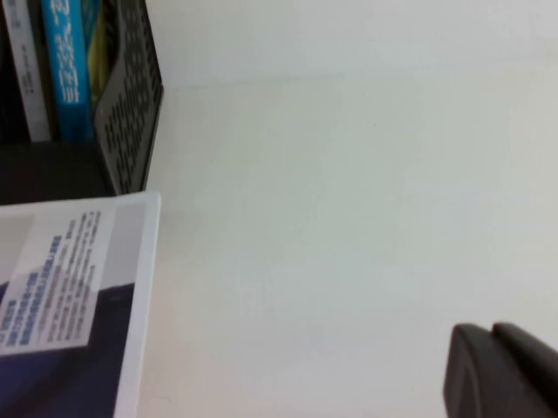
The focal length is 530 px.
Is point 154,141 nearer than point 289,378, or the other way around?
point 289,378

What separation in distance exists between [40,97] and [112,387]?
21.5cm

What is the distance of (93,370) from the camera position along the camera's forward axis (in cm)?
24.8

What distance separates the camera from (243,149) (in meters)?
0.473

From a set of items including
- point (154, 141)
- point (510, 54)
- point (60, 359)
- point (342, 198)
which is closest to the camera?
point (60, 359)

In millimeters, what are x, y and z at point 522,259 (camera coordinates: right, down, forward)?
(161, 26, 350)

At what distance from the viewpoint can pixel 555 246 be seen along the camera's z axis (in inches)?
14.10

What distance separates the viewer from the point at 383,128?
48.7cm

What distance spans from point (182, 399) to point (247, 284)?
0.087 meters

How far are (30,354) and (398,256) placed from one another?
22.9 cm

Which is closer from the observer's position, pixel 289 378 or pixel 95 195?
pixel 289 378

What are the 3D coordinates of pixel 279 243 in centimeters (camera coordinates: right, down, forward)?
(0.2, 1.6, 37.5)

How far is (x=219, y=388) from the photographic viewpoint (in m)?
0.289

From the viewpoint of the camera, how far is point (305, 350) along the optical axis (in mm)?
304

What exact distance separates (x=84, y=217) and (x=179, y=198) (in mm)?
98

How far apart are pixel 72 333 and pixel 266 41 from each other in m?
0.385

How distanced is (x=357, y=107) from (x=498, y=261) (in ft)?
0.752

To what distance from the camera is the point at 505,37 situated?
22.51 inches

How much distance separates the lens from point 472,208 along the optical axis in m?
0.393

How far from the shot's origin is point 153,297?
343 mm

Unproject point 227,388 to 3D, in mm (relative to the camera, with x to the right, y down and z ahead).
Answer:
(-27, 92, 288)

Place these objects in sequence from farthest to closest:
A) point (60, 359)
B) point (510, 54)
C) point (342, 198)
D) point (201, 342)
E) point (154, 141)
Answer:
point (510, 54), point (154, 141), point (342, 198), point (201, 342), point (60, 359)
